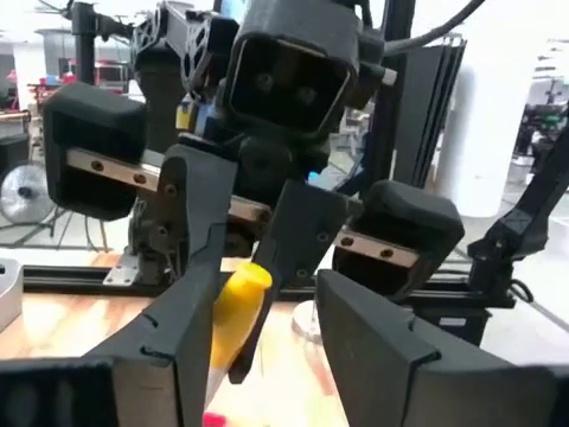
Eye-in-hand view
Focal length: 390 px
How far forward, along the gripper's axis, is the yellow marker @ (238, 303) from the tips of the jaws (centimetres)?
0.6 cm
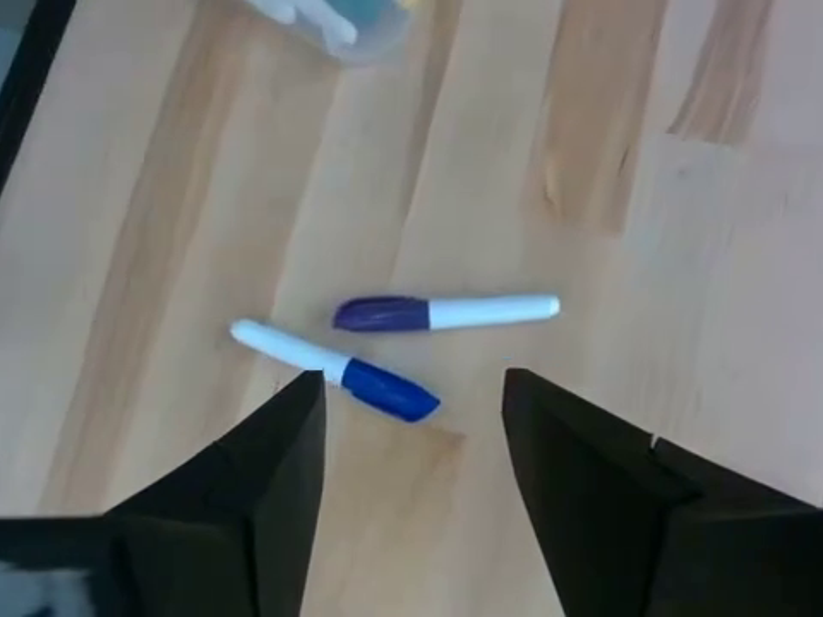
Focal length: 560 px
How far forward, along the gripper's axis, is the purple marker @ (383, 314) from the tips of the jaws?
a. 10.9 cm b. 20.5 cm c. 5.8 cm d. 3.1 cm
a.
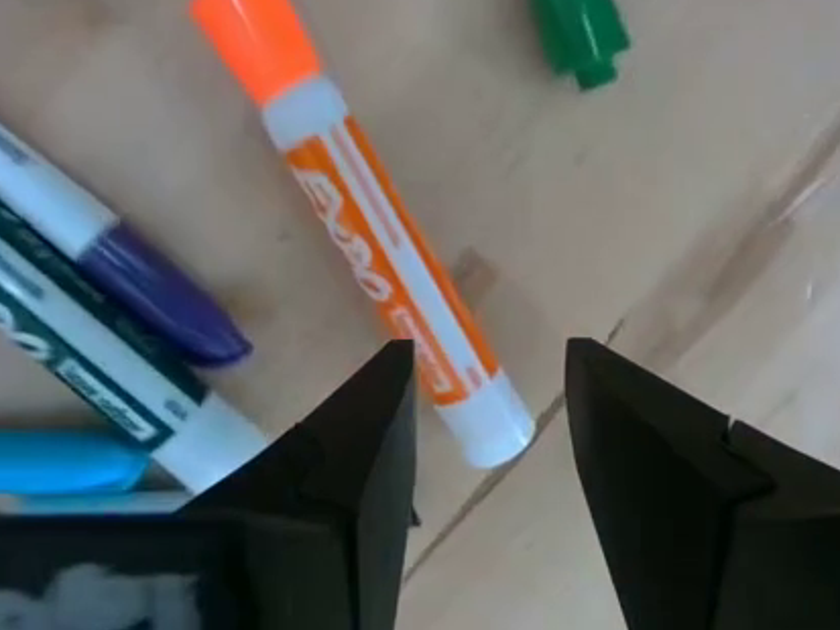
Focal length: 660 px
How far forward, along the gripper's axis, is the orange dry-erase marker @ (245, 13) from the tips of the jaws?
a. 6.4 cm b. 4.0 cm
b.
